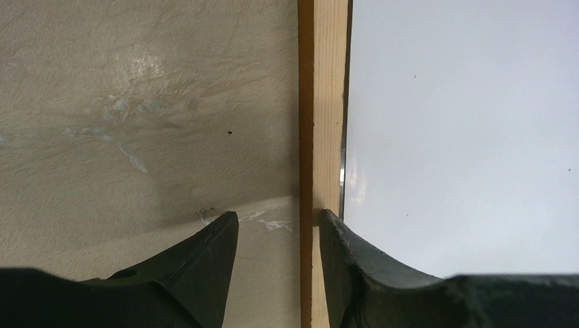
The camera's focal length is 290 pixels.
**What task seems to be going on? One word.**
Unclear

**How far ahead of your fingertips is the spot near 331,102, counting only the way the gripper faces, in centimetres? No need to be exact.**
3

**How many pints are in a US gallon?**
Eight pints

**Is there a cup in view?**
No, there is no cup in view.

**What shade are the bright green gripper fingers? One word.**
Black

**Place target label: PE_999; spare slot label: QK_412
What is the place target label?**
The place target label is PE_999.

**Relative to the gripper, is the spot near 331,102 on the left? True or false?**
false

